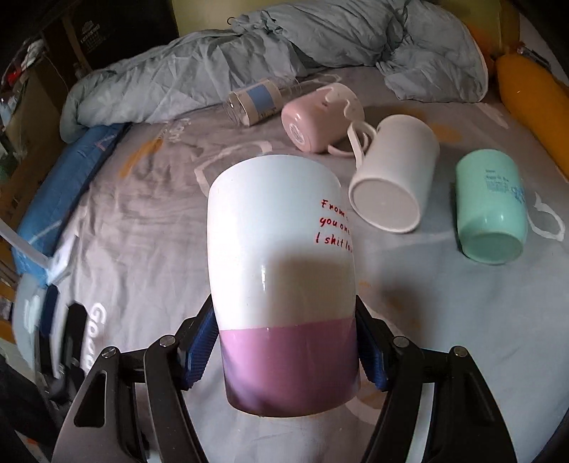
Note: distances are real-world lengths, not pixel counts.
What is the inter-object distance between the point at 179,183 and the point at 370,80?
1.587ft

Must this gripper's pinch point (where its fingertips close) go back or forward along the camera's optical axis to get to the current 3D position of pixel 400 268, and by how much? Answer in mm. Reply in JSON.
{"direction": "forward", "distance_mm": 54}

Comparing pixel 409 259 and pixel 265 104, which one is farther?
pixel 265 104

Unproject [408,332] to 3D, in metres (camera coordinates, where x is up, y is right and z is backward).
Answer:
(-0.079, 0.105, -0.152)

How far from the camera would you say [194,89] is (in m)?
0.399

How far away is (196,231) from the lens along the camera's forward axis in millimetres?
255

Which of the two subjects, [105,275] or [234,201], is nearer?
[234,201]

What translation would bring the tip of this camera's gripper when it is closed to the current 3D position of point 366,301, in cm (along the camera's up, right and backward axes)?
(-1.7, 7.0, -4.9)

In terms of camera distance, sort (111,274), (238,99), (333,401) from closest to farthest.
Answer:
(333,401), (111,274), (238,99)

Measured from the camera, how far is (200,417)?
0.142m

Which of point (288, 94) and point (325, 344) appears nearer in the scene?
point (325, 344)

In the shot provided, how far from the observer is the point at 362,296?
18.1cm

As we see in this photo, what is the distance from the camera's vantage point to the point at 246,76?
0.409m

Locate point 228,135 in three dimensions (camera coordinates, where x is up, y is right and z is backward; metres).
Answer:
(0.196, -0.106, -0.367)

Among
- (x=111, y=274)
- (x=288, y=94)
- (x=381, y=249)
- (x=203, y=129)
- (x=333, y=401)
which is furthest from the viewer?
(x=203, y=129)

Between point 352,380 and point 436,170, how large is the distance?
272 mm

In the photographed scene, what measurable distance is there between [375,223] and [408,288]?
0.245 ft

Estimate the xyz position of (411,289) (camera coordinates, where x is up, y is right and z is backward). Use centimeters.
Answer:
(-4.4, 11.5, -17.1)

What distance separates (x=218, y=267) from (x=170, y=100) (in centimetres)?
53.1

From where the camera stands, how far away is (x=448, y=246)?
0.178m

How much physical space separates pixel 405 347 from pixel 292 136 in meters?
0.296

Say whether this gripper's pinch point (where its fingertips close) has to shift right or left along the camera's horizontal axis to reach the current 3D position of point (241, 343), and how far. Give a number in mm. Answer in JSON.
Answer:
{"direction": "left", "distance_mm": 19}

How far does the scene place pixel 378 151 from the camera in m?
0.178

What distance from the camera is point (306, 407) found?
0.068 metres

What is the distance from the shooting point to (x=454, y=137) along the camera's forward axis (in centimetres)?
25.7

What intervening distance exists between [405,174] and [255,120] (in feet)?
0.996

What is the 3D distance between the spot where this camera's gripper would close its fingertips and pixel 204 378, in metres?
0.123
